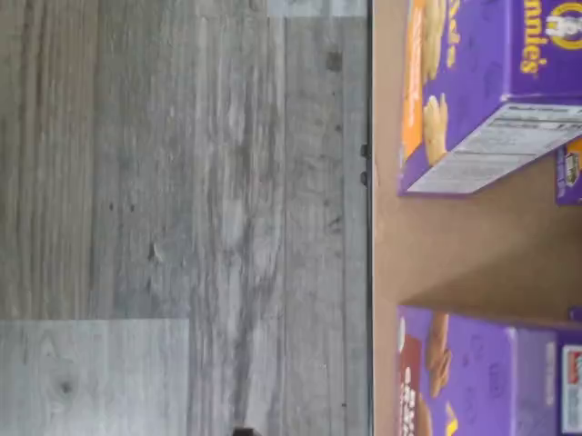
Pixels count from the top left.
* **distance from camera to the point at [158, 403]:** 0.429 m.
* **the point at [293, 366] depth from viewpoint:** 0.432 m.
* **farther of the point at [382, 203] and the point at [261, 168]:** The point at [261, 168].
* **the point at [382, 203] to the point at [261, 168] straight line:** 0.117 m.
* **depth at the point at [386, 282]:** 0.370 m.
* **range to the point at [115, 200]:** 0.445 m.
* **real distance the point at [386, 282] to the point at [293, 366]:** 0.114 m.
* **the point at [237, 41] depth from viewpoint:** 0.457 m.
